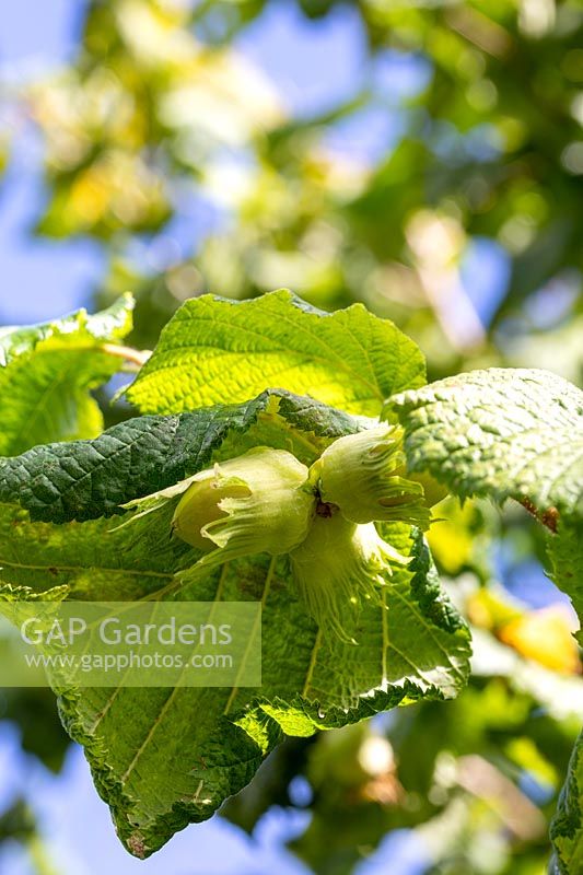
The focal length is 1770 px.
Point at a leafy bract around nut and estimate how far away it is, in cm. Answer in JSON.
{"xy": [247, 506], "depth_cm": 34.5}
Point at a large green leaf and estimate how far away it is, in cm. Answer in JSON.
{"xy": [275, 356], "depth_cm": 40.7}
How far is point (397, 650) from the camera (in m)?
0.395
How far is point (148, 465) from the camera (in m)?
0.358
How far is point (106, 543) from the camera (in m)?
0.379
